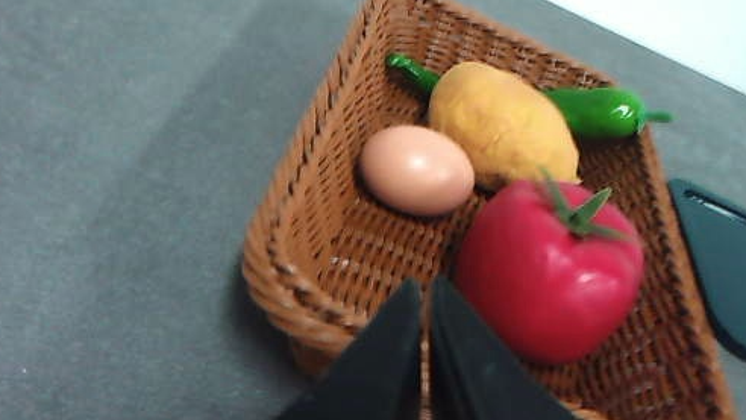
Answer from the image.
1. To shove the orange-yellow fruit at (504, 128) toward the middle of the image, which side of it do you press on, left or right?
Right
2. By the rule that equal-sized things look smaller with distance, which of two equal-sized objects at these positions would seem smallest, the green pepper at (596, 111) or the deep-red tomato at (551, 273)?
The green pepper
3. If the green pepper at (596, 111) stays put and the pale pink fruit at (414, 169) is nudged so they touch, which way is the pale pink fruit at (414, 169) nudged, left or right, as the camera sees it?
Right
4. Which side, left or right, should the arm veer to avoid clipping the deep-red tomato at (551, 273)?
Left
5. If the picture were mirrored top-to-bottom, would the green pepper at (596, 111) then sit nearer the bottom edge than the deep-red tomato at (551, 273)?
Yes
